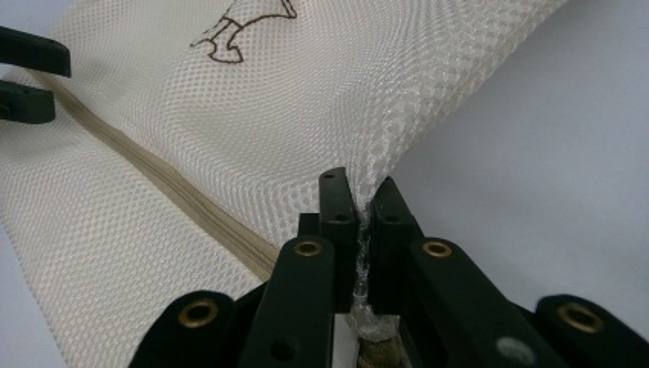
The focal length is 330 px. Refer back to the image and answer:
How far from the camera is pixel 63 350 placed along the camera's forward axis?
0.168 metres

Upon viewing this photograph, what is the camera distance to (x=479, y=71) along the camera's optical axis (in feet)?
0.424

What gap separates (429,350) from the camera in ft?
0.218

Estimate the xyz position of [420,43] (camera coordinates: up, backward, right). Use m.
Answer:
(0.062, -0.145, 0.043)

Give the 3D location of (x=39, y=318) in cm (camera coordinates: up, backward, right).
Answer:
(-7.4, -18.2, -15.7)

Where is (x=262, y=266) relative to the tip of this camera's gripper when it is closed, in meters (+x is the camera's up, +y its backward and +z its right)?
(-0.033, -0.057, -0.040)

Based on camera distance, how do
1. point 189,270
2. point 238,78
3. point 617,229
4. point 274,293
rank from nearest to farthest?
point 274,293 → point 617,229 → point 189,270 → point 238,78

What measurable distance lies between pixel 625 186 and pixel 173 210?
236 millimetres

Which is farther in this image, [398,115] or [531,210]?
[531,210]

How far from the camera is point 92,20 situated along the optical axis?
27.6 cm

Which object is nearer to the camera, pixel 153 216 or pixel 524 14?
pixel 524 14

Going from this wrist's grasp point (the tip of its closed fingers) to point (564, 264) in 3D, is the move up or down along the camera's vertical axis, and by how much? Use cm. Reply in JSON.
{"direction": "down", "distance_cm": 2.7}

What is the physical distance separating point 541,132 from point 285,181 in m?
0.136

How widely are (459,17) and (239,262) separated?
0.156 meters

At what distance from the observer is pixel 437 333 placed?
2.54 inches

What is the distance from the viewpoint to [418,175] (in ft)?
0.576

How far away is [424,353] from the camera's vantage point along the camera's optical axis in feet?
0.221

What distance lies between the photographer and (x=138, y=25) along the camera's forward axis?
27.5cm

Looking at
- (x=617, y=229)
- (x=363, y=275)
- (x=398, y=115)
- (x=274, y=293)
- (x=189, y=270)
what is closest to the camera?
(x=274, y=293)

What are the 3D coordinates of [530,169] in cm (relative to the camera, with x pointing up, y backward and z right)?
(0.8, -16.5, 10.4)

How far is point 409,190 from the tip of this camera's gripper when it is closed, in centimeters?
7.1

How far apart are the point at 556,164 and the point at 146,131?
0.810 feet

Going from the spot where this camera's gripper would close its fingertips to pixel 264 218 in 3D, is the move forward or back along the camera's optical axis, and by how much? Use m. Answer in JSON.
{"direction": "forward", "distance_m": 0.061}

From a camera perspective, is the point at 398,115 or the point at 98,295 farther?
the point at 98,295

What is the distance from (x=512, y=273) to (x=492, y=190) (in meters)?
0.040

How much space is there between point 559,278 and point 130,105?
10.89 inches

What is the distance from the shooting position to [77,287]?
186mm
